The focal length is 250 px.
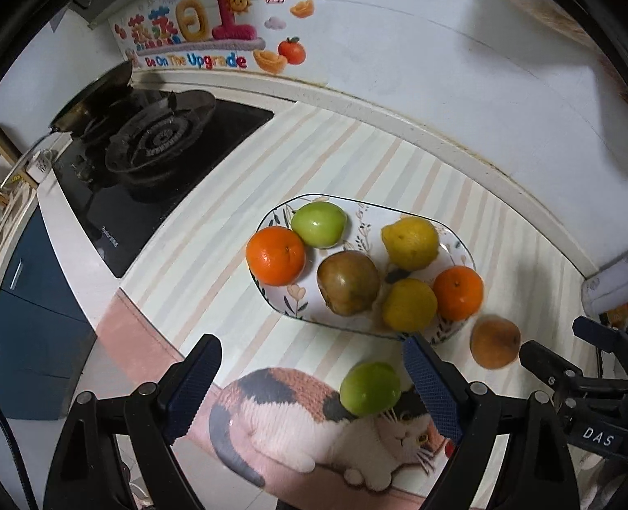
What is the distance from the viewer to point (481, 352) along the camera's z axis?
0.225m

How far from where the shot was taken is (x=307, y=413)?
0.232m

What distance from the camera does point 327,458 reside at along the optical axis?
0.685 ft

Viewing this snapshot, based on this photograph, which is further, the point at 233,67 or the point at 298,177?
the point at 233,67

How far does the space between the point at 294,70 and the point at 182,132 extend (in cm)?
24.2

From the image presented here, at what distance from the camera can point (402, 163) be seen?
0.371 metres

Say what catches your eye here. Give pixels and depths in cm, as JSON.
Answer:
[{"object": "brownish-orange apple", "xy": [494, 343], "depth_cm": 21.1}, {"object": "loose green apple", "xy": [369, 389], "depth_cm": 20.0}, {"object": "floral plate", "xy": [283, 293], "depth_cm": 27.4}, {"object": "black gas stove", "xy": [146, 152], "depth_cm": 35.4}, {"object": "brown-green fruit", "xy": [348, 283], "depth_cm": 22.5}]

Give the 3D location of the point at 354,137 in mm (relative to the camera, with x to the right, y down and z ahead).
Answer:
(69, -201, 393)

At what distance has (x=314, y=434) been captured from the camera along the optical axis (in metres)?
0.222

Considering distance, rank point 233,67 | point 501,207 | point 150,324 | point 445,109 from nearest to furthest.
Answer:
point 150,324 → point 445,109 → point 501,207 → point 233,67

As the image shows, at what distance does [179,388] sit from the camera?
0.067m

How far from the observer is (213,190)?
34.9 centimetres

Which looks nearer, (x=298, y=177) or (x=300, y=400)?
(x=300, y=400)

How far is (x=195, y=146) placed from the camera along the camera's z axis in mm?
389

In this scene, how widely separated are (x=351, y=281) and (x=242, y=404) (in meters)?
0.181

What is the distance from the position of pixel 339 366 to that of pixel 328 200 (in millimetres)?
198

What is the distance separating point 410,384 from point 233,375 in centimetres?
20.2

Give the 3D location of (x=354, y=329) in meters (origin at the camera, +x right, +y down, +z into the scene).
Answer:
(0.041, 0.075, 0.244)
